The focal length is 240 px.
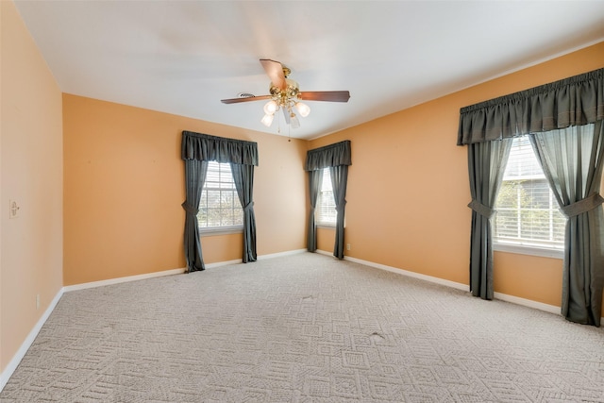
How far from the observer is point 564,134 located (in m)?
2.41

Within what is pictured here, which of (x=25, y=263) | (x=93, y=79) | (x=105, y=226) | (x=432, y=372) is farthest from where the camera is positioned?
(x=105, y=226)

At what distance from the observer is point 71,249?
3.25 m

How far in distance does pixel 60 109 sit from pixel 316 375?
14.0ft

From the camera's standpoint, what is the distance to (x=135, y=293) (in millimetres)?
3129

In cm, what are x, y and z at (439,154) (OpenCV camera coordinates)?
(195, -67, 342)

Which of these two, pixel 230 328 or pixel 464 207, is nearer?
pixel 230 328

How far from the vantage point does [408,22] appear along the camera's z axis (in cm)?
200

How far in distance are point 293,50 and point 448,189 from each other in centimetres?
266

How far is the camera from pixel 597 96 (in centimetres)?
219

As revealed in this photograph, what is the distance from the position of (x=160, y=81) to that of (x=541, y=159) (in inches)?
172

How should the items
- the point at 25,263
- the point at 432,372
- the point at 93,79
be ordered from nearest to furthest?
1. the point at 432,372
2. the point at 25,263
3. the point at 93,79

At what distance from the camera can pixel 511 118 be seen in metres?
2.69

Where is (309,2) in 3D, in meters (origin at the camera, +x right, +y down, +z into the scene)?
(0.05, -1.48, 1.80)

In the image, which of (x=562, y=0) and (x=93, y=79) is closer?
(x=562, y=0)

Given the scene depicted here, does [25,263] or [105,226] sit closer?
[25,263]

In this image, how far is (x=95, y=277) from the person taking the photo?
3.40 meters

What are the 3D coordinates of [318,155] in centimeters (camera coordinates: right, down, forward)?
(36, -101, 529)

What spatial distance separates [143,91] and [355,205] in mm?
3788

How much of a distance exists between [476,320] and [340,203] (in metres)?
2.90

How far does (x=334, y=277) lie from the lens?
3.80 meters

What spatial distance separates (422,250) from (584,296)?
1.61 meters

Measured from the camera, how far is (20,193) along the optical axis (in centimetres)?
192
